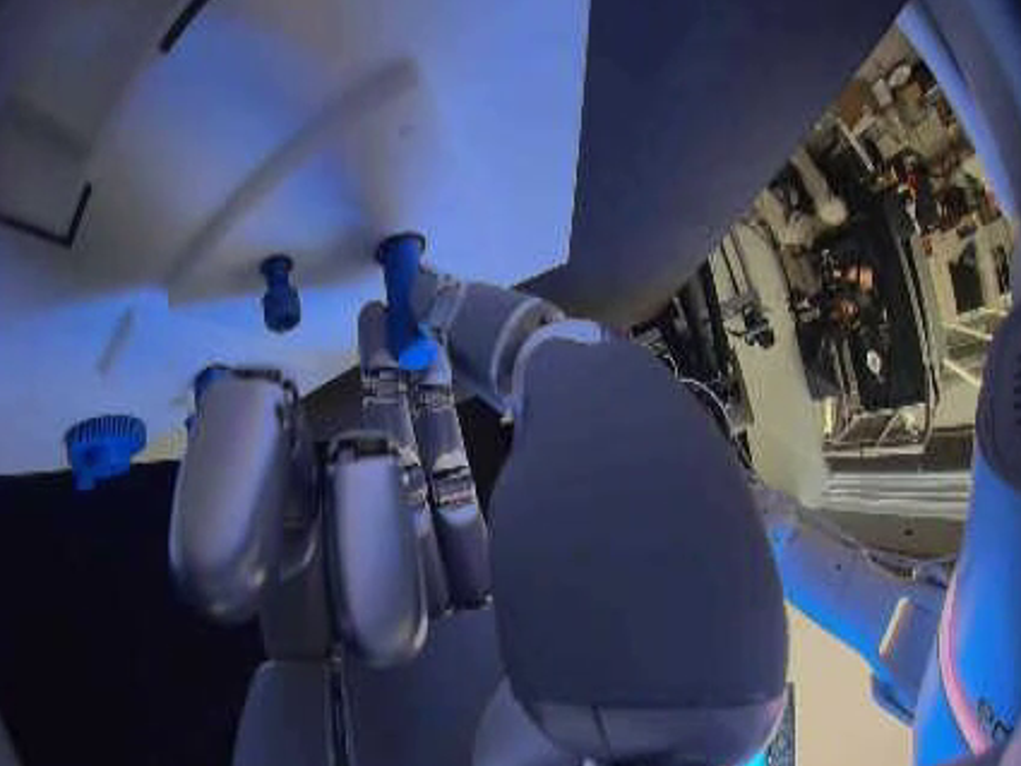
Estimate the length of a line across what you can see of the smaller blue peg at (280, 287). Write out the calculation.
Actual size: about 2.4 cm
Opposite edges: (279, 255), (283, 332)
Size in pixels = sqrt((283 - 279)^2 + (332 - 255)^2) = 77 px
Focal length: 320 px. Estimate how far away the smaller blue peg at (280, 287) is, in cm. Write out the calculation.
Depth = focal length * actual size / size in pixels = 320 * 2.4 / 77 = 10.0 cm
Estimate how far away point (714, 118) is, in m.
0.117
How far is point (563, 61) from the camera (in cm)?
7.8
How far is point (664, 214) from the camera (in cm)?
20.2
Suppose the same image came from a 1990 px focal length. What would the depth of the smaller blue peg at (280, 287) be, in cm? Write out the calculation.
Depth = focal length * actual size / size in pixels = 1990 * 2.4 / 77 = 62.0 cm
